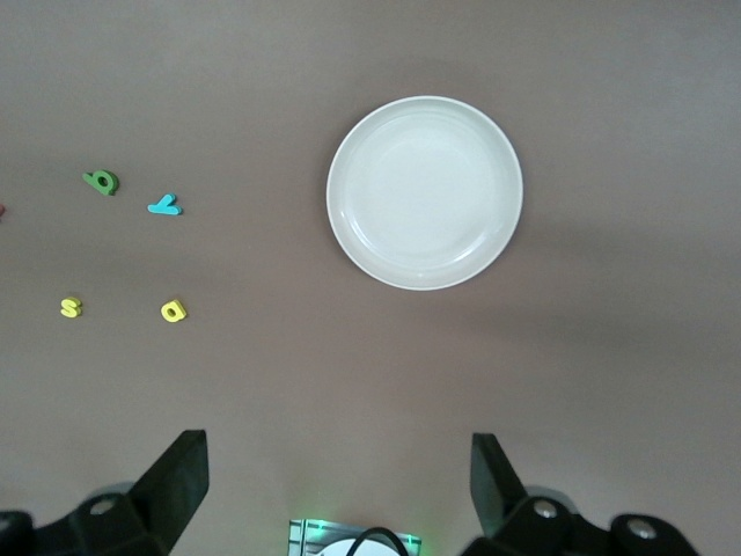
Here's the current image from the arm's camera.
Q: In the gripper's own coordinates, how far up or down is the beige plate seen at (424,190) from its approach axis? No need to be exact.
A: It's 5in up in the gripper's frame.
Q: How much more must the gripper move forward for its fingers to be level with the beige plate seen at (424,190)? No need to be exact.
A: Estimated 13in.
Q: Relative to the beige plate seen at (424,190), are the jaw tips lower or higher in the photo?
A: In the photo, the jaw tips appear lower than the beige plate seen at (424,190).
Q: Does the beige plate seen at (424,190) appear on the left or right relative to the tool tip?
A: From what I can see, right.
